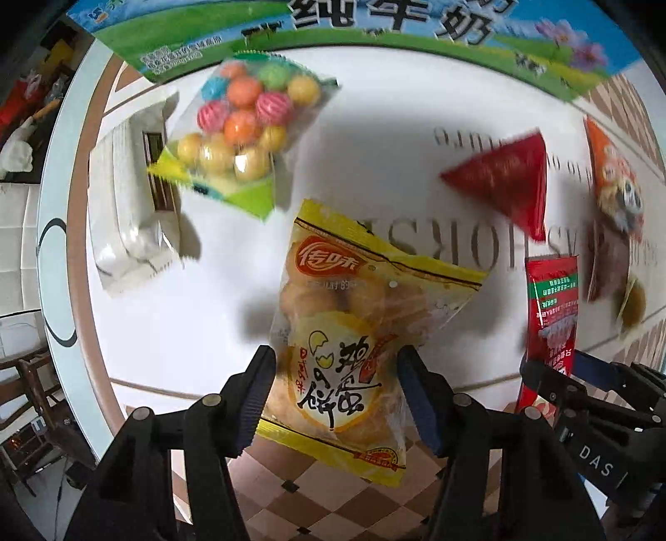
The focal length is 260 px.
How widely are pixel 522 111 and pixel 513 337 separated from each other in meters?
0.142

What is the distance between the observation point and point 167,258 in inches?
4.55

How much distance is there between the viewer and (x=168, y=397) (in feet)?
0.421

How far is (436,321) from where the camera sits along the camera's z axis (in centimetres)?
10.9

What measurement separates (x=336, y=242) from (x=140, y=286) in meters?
0.118

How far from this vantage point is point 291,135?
0.342ft

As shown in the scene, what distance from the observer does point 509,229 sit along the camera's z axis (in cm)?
11.1

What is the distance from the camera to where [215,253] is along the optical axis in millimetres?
116

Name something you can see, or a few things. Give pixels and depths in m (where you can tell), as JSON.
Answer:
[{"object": "yellow biscuit bag", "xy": [353, 329], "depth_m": 0.108}, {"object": "milk carton box", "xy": [375, 26]}, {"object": "worktop", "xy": [375, 137], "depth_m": 0.103}]

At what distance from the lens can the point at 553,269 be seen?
113 mm

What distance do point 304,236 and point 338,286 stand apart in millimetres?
26

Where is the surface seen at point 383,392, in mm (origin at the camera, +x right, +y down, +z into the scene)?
(22, 51, 109)

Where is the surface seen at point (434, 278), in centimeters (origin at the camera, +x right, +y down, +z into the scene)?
(4.4, -0.2, 10.7)

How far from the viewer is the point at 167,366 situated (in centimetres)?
12.5

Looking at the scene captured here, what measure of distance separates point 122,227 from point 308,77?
0.127m
